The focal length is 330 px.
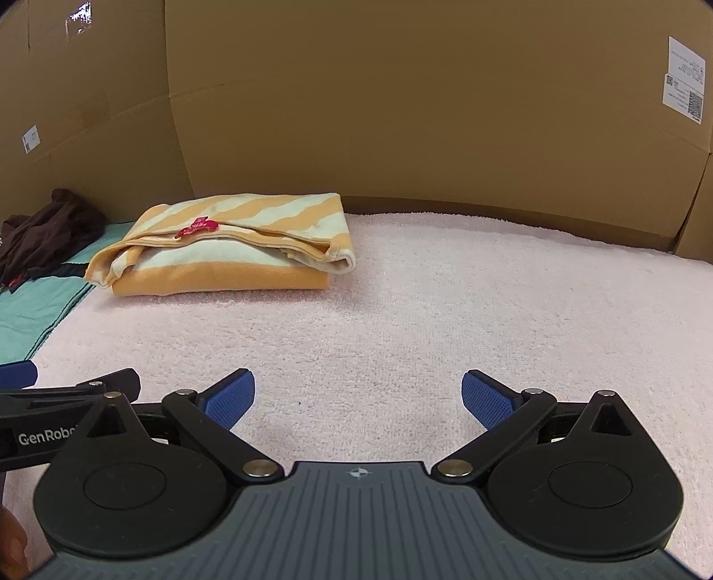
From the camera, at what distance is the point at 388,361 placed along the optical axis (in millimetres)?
178

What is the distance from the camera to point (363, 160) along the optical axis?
287 mm

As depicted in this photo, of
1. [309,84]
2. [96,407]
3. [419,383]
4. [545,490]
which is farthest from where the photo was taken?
[309,84]

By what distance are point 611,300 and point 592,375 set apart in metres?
0.072

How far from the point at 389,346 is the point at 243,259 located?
0.366 feet

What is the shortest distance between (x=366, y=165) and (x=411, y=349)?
0.185 m

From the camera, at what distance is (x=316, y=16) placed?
0.219 metres

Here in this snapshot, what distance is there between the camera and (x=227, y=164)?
0.308m

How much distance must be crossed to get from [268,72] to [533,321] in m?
0.304

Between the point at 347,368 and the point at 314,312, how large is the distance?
49 mm

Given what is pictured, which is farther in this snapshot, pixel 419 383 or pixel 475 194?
pixel 475 194

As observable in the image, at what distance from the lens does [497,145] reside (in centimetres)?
25.4

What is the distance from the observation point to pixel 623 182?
0.769ft

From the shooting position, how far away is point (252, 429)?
148mm

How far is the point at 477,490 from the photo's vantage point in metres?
0.051

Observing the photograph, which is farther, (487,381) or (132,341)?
(132,341)

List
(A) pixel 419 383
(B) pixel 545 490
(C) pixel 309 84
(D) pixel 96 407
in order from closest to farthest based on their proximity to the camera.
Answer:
(B) pixel 545 490 → (D) pixel 96 407 → (A) pixel 419 383 → (C) pixel 309 84

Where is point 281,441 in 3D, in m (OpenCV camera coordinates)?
(-0.038, 0.069, 0.144)

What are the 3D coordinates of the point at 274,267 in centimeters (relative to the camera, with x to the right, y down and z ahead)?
(-5.7, -1.8, 21.3)

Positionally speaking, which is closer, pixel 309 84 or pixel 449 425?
pixel 449 425

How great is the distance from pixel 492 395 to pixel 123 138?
456 mm

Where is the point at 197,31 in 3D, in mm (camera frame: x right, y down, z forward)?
(-166, -266, 225)

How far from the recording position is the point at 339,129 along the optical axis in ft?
0.902
